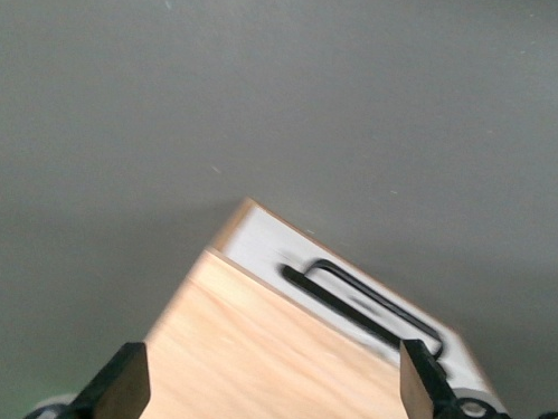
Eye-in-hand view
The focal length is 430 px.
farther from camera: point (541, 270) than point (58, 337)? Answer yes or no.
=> no
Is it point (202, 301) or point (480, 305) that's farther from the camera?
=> point (480, 305)
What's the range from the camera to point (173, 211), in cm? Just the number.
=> 58.1
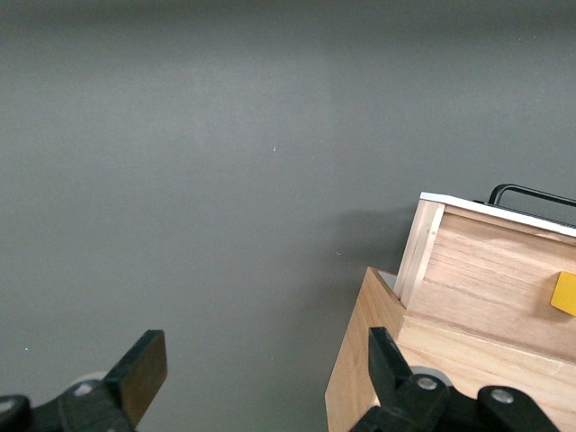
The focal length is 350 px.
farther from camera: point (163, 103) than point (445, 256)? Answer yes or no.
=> yes
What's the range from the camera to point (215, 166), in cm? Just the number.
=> 57.3
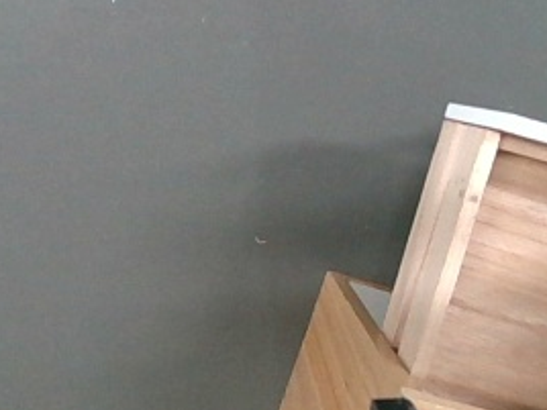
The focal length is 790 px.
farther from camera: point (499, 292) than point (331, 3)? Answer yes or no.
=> no
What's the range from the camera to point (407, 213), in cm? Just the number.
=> 59.6
